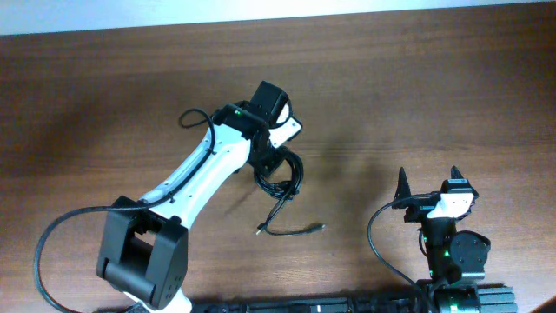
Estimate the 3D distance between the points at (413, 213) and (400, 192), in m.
0.04
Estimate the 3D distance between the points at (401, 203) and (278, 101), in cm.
28.6
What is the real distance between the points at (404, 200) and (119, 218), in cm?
47.8
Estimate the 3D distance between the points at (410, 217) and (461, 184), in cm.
11.2
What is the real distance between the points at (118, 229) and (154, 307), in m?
0.10
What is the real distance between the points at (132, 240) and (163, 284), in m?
0.08
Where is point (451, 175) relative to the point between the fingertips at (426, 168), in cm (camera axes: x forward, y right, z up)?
0.0, 4.7, -1.3
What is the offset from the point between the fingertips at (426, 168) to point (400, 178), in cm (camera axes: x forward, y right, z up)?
-0.4, -5.2, -2.0
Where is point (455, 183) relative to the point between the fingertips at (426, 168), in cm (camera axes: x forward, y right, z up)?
-0.6, 5.3, -3.0
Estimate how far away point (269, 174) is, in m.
0.76
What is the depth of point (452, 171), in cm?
76.3
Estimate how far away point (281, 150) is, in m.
0.76
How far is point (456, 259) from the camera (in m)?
0.59
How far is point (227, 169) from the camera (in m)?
0.55
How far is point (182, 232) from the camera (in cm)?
44.0
